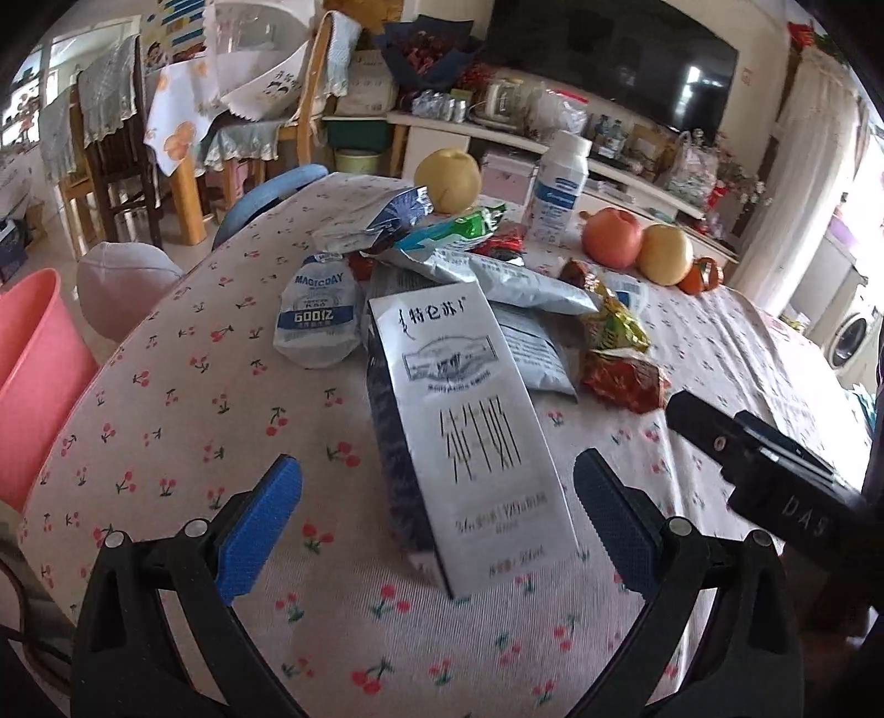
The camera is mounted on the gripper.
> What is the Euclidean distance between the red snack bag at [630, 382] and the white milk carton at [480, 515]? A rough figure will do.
145 millimetres
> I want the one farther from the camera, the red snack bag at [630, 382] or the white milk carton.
The red snack bag
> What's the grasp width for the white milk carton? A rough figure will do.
62 millimetres
